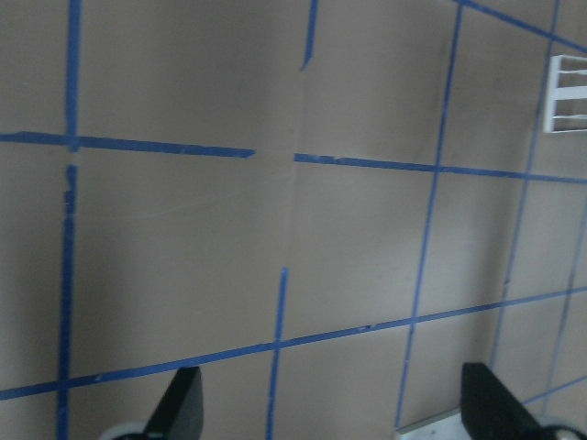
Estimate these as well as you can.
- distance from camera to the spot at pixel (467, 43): 63 cm
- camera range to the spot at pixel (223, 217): 48 cm
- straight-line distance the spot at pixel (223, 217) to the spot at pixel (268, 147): 10 cm
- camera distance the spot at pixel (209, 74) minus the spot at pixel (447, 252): -25 cm
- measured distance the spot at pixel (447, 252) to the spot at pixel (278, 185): 34 cm
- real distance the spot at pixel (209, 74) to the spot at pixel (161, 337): 29 cm
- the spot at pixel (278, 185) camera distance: 51 cm
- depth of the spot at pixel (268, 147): 49 cm
